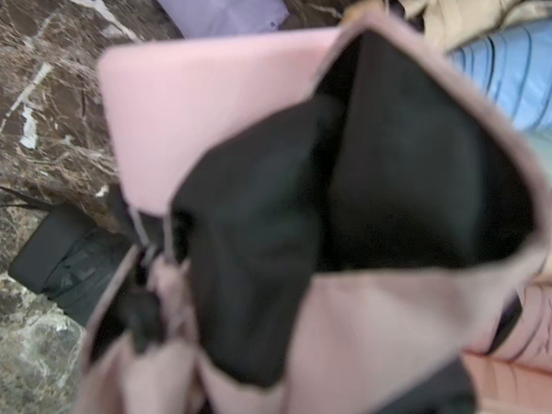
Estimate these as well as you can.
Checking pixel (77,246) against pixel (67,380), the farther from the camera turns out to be pixel (67,380).
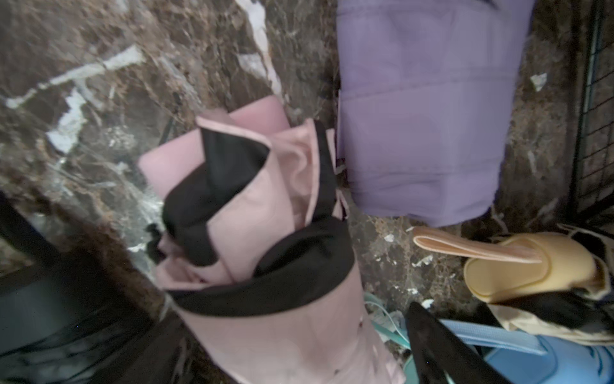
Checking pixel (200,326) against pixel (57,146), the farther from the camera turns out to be pixel (57,146).
